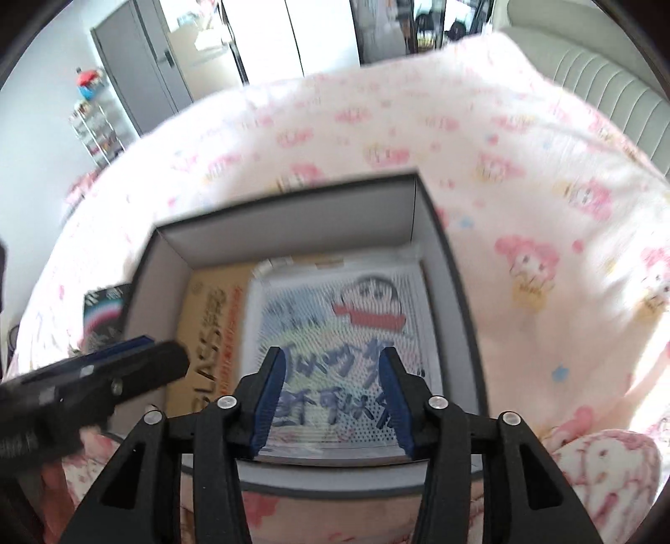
(1) Say the depth of pixel (525, 320).
Solution: 198 millimeters
(2) Give me the range from the camera to pixel (404, 432).
Solution: 73 millimeters
(3) What distance separates pixel (489, 247) from the camera?
Solution: 249 millimeters
(4) Which is closest to the camera between pixel (215, 89) and pixel (475, 214)?
Solution: pixel (475, 214)
(5) please estimate depth for pixel (470, 193)
Solution: 309 millimeters
(6) How far back from the lens is pixel (184, 290)?
Solution: 292 millimeters
(7) Report the point-to-point distance between pixel (525, 320) and pixel (184, 290).
Solution: 390 millimeters
(8) Taking depth into account, what's the distance between pixel (489, 247) and pixel (215, 89)?
Solution: 2115 millimeters
